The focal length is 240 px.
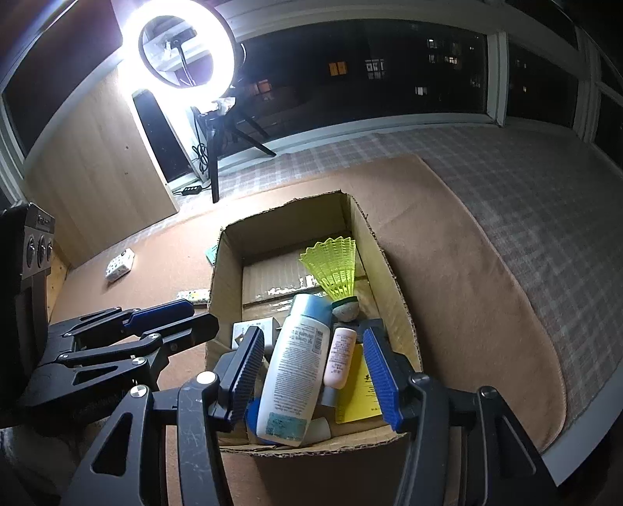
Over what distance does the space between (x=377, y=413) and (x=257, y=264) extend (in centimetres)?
23.0

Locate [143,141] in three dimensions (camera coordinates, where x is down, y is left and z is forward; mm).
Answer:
(-277, 362, 364)

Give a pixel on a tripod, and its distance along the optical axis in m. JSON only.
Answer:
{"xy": [213, 146], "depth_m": 0.411}

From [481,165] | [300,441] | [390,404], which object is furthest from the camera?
[481,165]

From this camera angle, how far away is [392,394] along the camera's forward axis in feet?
0.231

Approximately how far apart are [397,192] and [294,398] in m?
0.324

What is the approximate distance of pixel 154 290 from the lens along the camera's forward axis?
1.142 ft

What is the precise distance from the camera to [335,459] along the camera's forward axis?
16.6 centimetres

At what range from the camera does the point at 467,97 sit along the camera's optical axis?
1.493 feet

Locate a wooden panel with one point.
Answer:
(97, 171)

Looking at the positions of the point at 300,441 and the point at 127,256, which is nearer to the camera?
the point at 300,441

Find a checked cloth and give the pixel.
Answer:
(526, 187)

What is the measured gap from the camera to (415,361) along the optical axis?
0.153 metres

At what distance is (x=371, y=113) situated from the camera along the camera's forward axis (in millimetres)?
512

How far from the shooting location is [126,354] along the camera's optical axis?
8.9 centimetres

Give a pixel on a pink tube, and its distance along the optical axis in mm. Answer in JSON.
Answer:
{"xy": [341, 358], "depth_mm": 196}

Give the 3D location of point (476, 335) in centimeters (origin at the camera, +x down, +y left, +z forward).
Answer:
(6.6, -16.8, 19.9)

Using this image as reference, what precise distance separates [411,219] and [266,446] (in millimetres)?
320

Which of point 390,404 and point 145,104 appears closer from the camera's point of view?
point 390,404

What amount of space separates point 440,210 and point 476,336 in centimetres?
19.2

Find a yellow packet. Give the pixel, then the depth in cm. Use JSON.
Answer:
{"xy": [356, 397], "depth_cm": 18.8}

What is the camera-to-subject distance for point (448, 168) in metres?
0.371

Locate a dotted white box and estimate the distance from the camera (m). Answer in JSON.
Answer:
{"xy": [121, 267], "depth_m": 0.387}
